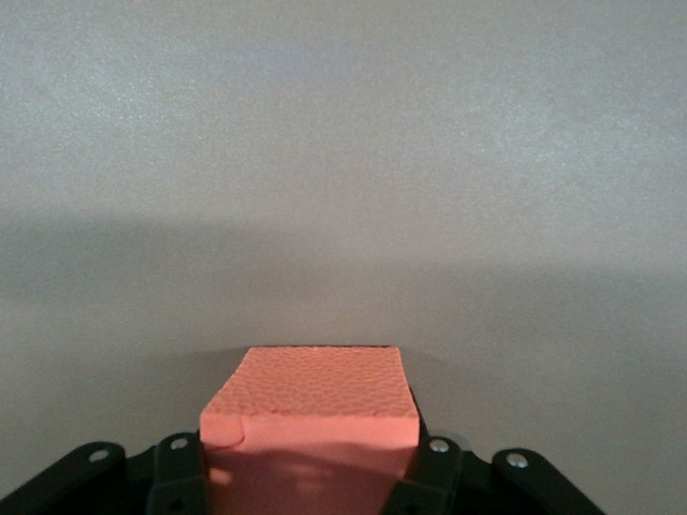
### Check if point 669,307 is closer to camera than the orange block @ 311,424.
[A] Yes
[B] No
[B] No

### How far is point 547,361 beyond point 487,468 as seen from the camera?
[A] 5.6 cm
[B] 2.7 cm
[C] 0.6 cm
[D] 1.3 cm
[A] 5.6 cm

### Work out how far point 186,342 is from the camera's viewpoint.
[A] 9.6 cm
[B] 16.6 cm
[B] 16.6 cm

